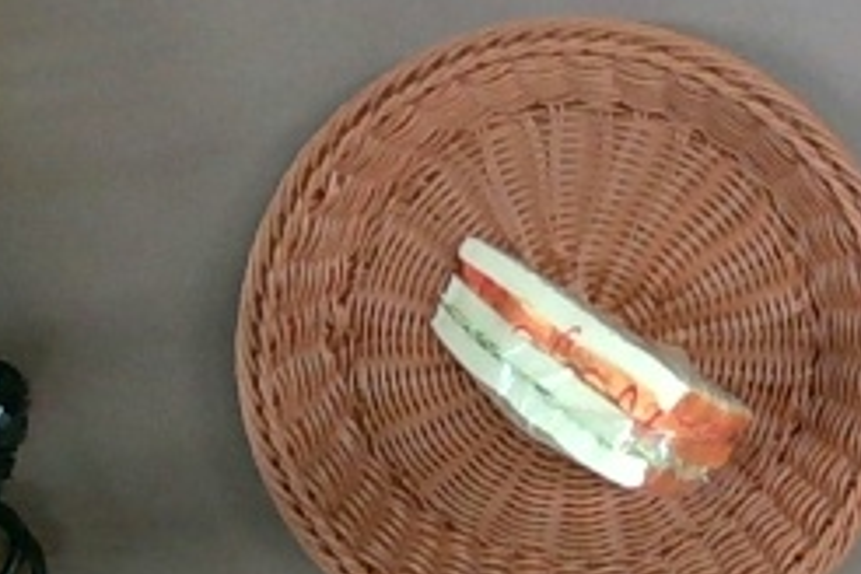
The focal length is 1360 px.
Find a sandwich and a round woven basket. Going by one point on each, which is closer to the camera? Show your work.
Sandwich: at (589, 365), depth: about 54.2 cm
Round woven basket: at (362, 470), depth: about 62.4 cm
Comparison: 54.2 < 62.4
Closer: sandwich
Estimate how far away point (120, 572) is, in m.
0.661
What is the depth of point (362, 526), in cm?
61.2
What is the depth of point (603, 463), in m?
0.520
